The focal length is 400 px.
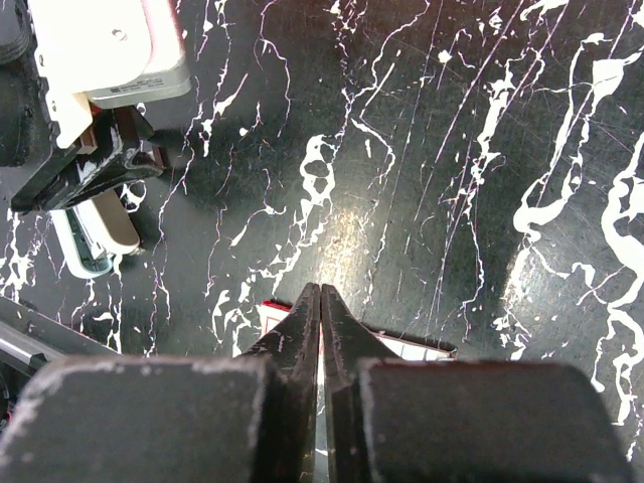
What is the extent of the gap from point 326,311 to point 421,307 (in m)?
0.132

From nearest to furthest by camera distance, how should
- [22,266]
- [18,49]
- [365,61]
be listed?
1. [18,49]
2. [365,61]
3. [22,266]

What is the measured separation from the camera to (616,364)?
0.196m

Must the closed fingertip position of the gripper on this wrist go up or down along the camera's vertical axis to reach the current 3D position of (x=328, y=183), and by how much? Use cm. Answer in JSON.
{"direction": "up", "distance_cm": 5.9}

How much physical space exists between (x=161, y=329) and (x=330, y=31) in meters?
0.248

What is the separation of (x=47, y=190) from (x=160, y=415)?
0.773ft

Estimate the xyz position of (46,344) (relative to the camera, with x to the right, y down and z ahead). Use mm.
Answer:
(-268, 95, 374)

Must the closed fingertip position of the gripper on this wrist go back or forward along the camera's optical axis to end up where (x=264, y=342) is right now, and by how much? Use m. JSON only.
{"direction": "back", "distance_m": 0.058}

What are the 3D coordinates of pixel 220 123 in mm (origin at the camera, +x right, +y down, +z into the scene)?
(-74, -87, 278)

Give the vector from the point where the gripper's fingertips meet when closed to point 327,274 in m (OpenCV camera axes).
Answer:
(0.003, -0.001, 0.103)

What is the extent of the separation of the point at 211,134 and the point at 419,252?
6.59 inches

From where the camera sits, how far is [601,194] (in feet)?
0.640

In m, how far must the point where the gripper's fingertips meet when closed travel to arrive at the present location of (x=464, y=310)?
0.110

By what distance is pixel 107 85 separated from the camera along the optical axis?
14.8 cm

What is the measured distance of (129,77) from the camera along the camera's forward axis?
14.6cm

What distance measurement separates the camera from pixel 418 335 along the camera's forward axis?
233 mm

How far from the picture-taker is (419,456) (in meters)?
0.030

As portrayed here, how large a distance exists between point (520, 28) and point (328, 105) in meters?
0.112

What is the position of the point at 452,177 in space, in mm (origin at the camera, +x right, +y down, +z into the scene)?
(71, -38, 221)

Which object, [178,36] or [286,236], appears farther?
[286,236]

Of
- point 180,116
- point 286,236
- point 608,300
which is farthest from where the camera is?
point 180,116

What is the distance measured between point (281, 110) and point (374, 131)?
0.218 ft

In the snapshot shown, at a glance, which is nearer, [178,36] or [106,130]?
[178,36]

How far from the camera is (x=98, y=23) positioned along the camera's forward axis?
13.4 cm

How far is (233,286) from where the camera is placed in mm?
281

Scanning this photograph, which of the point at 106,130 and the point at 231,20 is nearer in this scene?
the point at 106,130

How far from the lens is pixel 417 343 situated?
23.3 centimetres
